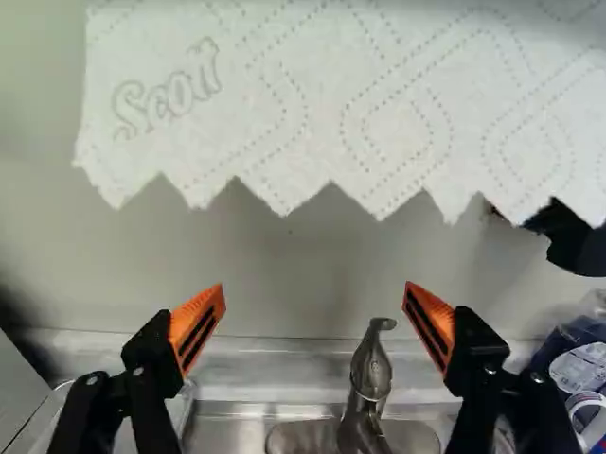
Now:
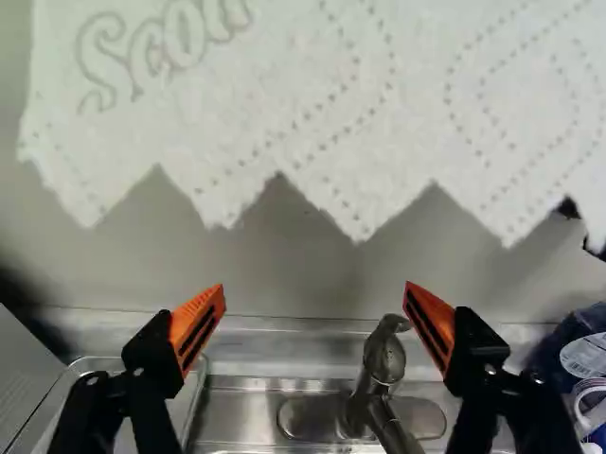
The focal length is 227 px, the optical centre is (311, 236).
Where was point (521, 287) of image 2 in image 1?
[503, 302]
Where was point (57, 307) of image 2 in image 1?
[48, 329]
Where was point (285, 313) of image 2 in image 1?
[275, 333]
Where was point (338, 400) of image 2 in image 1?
[328, 425]
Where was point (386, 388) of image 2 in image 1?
[374, 404]
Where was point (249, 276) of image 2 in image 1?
[240, 295]
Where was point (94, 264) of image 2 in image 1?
[89, 284]
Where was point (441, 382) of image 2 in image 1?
[435, 405]
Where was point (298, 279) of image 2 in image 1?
[288, 297]
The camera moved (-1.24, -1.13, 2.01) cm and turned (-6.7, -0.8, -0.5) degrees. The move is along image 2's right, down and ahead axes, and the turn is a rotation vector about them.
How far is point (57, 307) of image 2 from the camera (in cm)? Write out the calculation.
Match in image 1: (48, 329)
Lens distortion: too large to triangulate
Depth ≈ 36.9 cm
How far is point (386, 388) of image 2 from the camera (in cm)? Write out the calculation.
Match in image 1: (374, 404)
Lens distortion: small
Corrected for the turn = (374, 404) rotated by (6.7, 0.8, 0.5) degrees = (371, 367)
Shift in y = 367 - 388 = -21 px
Pixels from centre = 367 - 236 = 131 px
Depth = (focal length · move down - pixels from centre · move ahead) / shift = (227 · (-1.13) - 131 · 2.01) / (-21) = (-256.51 - 263.31) / (-21) = -519.82 / (-21) = 24.8 cm
